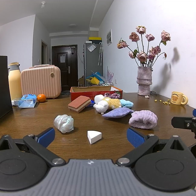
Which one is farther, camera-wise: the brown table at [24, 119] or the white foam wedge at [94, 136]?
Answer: the brown table
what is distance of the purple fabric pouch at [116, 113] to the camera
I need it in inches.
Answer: 16.6 inches
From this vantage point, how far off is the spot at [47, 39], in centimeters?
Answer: 378.8 centimeters
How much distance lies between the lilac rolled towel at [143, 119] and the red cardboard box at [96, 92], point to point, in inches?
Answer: 15.1 inches
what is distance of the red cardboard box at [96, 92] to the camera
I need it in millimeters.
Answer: 683 millimeters
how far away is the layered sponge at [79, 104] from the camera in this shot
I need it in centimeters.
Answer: 53.4 centimeters
